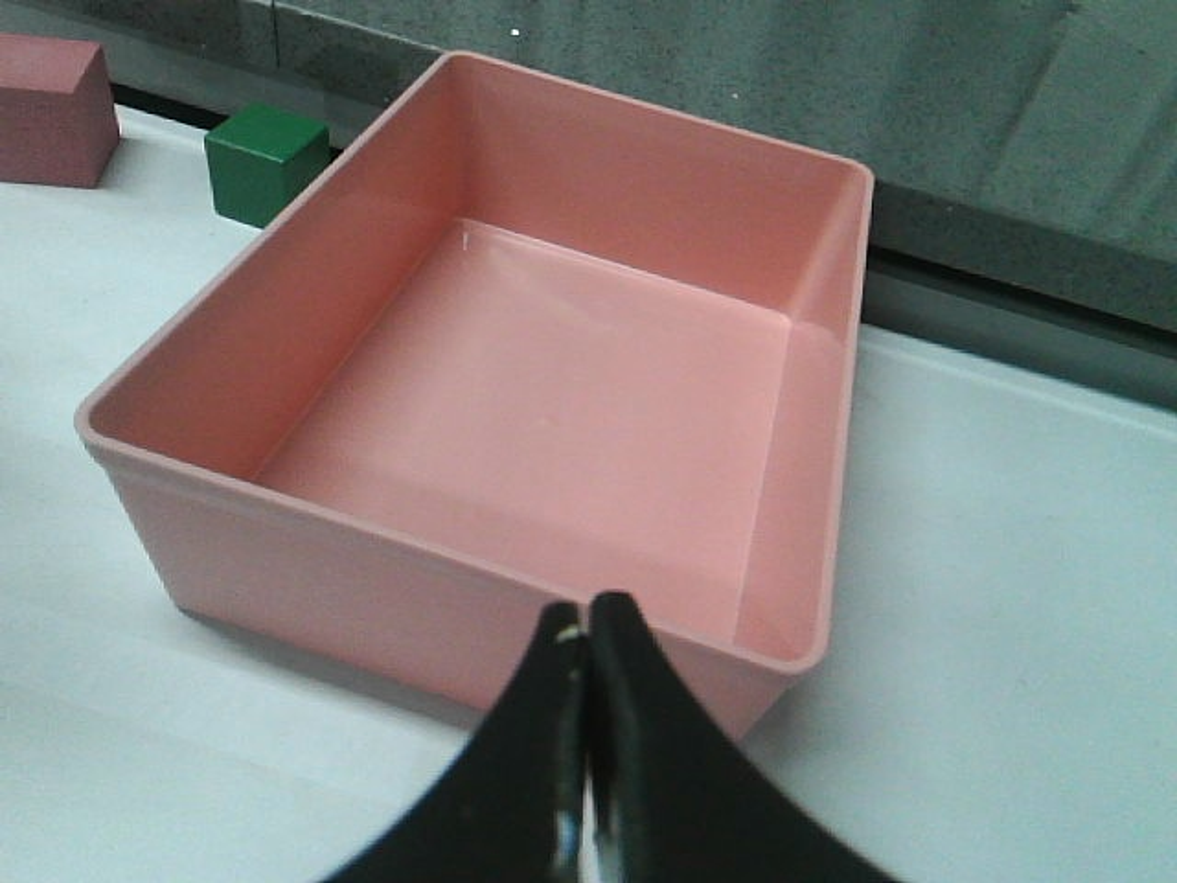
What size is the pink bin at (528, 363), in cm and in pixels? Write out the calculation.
True span: about 23.8 cm
Edge pixels: (193, 300), (841, 483)
Span in pixels = sqrt((841 - 193)^2 + (483 - 300)^2) = 673 px
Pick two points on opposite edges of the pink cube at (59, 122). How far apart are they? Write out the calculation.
True span: about 8.0 cm
Edge pixels: (59, 39), (59, 184)
Span in pixels = 184 - 39 = 145 px
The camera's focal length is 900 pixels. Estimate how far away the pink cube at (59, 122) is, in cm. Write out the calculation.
Depth = focal length * true span / span in pixels = 900 * 8.0 / 145 = 49.7 cm
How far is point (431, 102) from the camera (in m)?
0.473
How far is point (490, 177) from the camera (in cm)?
53.6
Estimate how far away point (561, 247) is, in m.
0.553
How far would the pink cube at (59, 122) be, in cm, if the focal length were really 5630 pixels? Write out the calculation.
Depth = focal length * true span / span in pixels = 5630 * 8.0 / 145 = 310.6 cm
